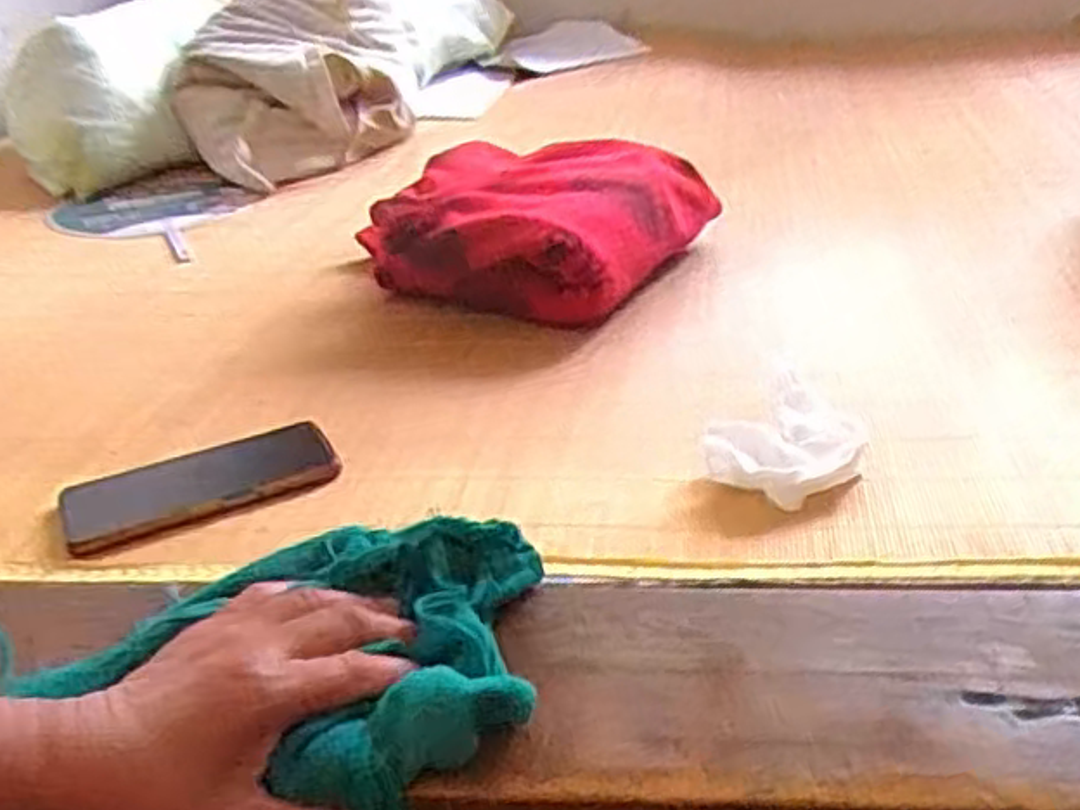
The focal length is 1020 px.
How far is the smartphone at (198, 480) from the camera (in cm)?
64.3
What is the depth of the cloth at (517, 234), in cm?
92.4
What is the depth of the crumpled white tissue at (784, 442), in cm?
61.3
